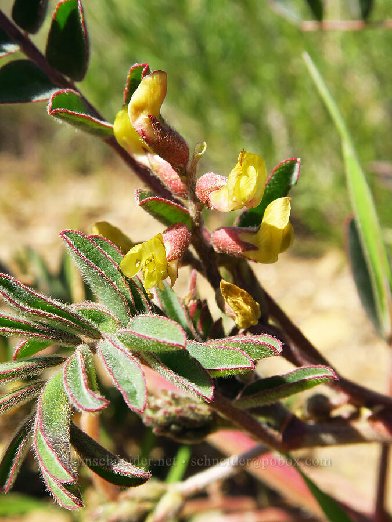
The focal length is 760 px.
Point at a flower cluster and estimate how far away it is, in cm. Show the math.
Position in the image: (209, 194)
Edge pixels: (128, 75), (258, 316)
Size in the image = √((258 - 128)² + (316 - 75)²) = 274 px
Actual size ≈ 2.7 cm
Depth = focal length · actual size / size in the image = 760 · 2.7 / 274 = 7.5 cm
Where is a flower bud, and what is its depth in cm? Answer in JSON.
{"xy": [154, 122], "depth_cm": 7.5}
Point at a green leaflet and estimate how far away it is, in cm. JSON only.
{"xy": [54, 431], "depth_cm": 7.0}
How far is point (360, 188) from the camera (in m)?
0.101
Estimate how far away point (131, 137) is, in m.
0.080
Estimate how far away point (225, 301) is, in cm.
7.8
